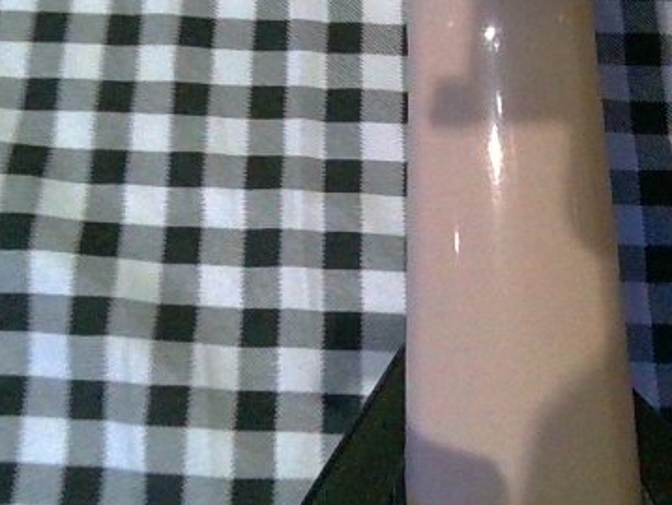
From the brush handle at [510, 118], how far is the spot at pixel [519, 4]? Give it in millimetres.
14 millimetres
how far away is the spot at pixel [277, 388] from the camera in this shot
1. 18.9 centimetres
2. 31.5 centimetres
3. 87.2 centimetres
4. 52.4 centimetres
1
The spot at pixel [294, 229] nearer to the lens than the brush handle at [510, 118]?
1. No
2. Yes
1
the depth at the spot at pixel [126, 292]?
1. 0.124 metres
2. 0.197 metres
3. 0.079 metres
2
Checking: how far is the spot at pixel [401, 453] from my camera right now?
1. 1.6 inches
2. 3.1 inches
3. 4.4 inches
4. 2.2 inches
2
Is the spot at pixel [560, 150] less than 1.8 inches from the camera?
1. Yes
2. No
2
